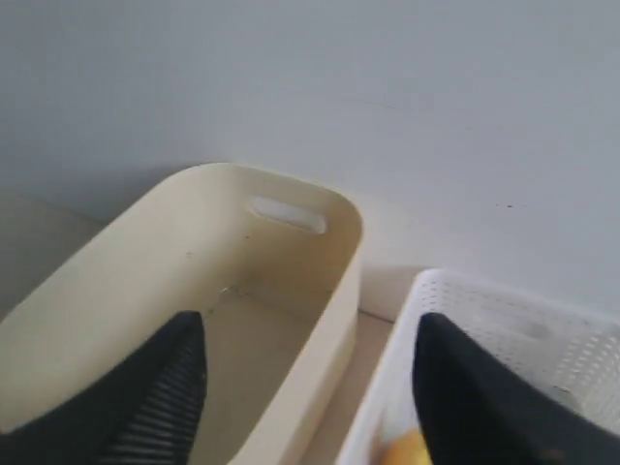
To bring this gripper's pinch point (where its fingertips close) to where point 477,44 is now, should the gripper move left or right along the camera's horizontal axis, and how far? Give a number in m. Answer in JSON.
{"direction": "right", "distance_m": 0.088}

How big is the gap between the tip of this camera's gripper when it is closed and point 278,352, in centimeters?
32.0

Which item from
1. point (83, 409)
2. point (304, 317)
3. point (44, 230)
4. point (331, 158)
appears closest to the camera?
point (83, 409)

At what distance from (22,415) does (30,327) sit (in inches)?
2.05

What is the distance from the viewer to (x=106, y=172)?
0.501 metres

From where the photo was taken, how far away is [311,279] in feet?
1.442

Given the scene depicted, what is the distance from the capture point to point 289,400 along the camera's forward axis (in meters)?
0.273

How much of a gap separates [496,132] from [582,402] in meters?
0.230

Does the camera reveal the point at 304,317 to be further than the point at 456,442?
Yes

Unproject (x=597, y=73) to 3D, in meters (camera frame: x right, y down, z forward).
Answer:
(0.138, -0.067, 0.231)

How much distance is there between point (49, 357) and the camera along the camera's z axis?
0.324 metres

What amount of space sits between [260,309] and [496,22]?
0.325 metres

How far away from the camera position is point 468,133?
285mm

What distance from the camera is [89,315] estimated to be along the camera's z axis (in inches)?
13.75

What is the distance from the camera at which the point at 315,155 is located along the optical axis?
35.3cm

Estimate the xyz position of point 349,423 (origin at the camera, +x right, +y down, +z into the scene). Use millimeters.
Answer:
(32, 163, 373)

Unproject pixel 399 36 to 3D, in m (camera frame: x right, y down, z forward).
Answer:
(0.050, -0.097, 0.264)

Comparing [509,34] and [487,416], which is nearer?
[487,416]

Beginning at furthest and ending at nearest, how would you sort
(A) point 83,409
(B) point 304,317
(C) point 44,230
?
(C) point 44,230 > (B) point 304,317 > (A) point 83,409

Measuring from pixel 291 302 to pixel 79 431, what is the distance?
1.303ft

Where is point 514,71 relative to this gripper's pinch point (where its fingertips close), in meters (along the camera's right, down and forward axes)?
(0.107, -0.105, 0.128)

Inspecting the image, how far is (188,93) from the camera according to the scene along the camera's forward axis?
376 millimetres

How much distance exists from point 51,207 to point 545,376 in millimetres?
570

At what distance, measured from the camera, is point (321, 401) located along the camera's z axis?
14.08 inches

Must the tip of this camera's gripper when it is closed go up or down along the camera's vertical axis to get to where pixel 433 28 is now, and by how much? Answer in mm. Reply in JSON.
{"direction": "up", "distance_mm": 129}

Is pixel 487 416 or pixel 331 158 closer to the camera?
pixel 487 416

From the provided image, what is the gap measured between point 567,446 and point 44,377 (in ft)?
1.119
